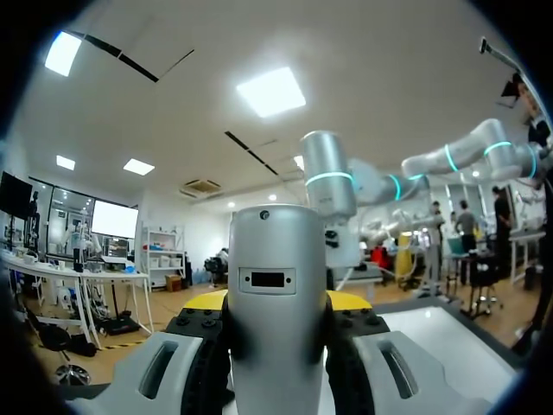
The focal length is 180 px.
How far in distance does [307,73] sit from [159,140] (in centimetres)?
228.6

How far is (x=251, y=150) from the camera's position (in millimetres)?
2879

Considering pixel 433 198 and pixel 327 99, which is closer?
pixel 327 99

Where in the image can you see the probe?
[276,260]

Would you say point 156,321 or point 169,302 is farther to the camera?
point 169,302

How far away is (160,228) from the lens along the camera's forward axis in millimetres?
4069

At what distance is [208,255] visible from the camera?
5299mm

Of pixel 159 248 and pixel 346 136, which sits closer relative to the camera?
pixel 346 136

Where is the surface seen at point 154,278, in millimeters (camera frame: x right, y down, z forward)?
(-3075, 1575, 3470)

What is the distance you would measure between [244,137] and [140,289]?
404.5cm

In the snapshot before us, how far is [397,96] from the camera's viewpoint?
157.6 cm

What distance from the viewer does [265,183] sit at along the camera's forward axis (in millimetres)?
4377

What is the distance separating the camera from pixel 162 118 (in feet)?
5.835

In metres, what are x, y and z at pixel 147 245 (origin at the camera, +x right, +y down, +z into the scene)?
(-3.099, 0.722, 3.387)

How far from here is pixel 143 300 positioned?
2.418 meters

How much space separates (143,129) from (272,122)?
1.889 metres

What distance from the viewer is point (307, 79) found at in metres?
1.548

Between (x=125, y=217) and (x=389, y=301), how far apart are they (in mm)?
3949
